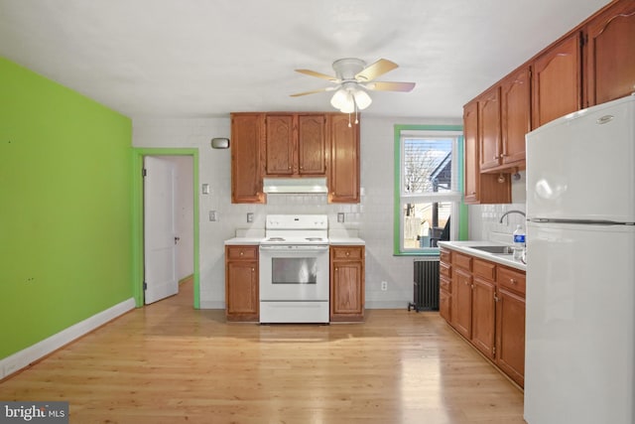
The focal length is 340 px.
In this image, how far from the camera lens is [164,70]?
2.93m

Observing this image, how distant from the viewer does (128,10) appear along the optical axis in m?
2.04

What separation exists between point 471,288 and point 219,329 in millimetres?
2605

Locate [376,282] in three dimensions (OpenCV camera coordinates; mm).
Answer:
(769, 917, 4477)

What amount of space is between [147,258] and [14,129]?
2241 millimetres

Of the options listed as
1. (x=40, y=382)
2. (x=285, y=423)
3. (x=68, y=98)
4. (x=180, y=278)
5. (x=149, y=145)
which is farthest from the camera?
(x=180, y=278)

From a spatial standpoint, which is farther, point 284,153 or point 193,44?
point 284,153

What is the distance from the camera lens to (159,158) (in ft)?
16.2

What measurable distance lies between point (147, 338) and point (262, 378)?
153cm

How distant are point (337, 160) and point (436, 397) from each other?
272cm

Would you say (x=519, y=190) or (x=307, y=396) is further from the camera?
(x=519, y=190)

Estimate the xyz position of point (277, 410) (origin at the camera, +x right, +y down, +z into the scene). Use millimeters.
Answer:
(-261, 1288, 2230)

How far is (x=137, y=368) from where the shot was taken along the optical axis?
9.21 feet

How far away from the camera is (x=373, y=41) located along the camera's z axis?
239cm

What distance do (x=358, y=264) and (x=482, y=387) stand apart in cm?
173

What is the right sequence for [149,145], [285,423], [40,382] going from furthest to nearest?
[149,145]
[40,382]
[285,423]

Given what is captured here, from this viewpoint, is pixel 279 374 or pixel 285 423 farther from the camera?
pixel 279 374

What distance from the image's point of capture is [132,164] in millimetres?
4508

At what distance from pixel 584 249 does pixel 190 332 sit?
348cm

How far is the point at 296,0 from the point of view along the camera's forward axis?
193cm

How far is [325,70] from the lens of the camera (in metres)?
2.90

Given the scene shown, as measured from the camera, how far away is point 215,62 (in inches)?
108

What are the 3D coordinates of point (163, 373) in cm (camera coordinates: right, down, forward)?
(-122, 128, 272)
